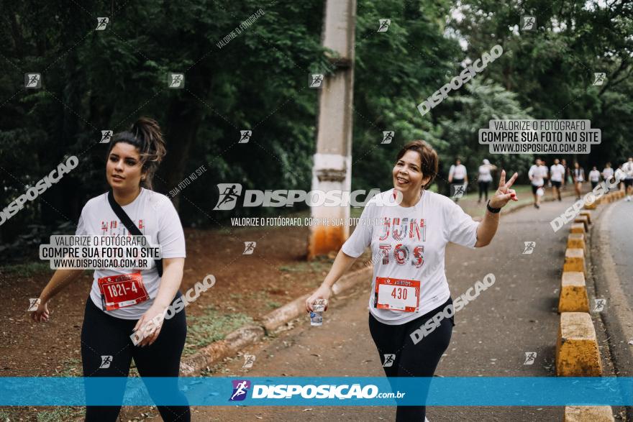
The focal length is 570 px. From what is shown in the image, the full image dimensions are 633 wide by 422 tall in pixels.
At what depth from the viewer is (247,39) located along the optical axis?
877 cm

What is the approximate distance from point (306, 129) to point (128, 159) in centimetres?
1541

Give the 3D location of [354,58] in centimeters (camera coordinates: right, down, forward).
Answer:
(76, -302, 1123)

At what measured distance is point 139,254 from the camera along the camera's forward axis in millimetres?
3020

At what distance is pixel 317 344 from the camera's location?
6.47 m

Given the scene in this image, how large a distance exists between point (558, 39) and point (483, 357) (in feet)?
21.5

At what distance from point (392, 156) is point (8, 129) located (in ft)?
45.8

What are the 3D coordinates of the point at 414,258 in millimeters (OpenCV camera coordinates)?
(581, 281, 3352)

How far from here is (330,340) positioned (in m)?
6.63

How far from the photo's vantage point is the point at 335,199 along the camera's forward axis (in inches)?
406

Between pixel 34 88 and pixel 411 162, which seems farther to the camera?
pixel 34 88

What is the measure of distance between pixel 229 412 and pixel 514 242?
912 centimetres

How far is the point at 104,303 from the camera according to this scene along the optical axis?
304cm

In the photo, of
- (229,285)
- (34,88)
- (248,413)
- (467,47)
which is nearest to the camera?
(248,413)

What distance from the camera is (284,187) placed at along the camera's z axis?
19219 mm

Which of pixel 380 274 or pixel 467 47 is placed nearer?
pixel 380 274

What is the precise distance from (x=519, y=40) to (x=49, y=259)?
1149 cm

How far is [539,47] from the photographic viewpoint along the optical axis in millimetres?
10305

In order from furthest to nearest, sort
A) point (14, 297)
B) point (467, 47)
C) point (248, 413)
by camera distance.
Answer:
1. point (467, 47)
2. point (14, 297)
3. point (248, 413)

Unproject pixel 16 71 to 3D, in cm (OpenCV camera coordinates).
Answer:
(-522, -243, 987)

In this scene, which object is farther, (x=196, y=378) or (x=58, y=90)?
(x=58, y=90)

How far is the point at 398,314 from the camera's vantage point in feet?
10.9

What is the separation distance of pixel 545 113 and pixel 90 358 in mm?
25076
